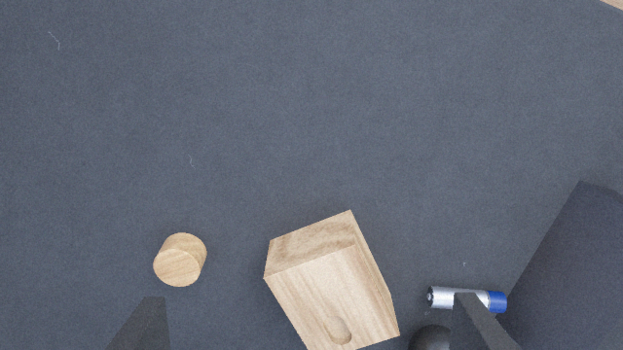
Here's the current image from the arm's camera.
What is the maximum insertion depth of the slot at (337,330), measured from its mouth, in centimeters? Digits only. 0.5
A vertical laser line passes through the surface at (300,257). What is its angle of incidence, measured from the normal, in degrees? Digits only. 90
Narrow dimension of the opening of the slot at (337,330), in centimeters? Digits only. 1.3
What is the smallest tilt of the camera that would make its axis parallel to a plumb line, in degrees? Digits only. 25
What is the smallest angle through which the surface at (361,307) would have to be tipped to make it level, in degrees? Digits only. 0
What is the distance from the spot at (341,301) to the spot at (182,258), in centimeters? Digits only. 10.1
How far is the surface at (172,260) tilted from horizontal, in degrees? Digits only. 0
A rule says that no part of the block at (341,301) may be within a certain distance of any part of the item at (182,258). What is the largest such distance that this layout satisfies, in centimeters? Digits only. 4.3
